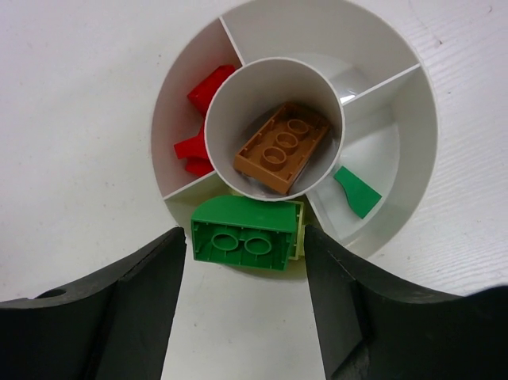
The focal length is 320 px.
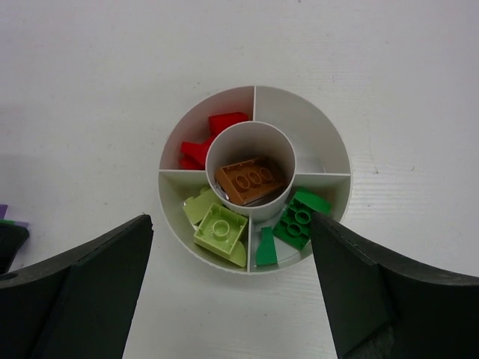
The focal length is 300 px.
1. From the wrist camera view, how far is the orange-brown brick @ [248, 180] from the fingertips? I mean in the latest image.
Approximately 91 millimeters
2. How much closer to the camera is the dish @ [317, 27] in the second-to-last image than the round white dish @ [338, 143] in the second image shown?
61 millimeters
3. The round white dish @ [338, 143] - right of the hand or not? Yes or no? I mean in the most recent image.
Yes
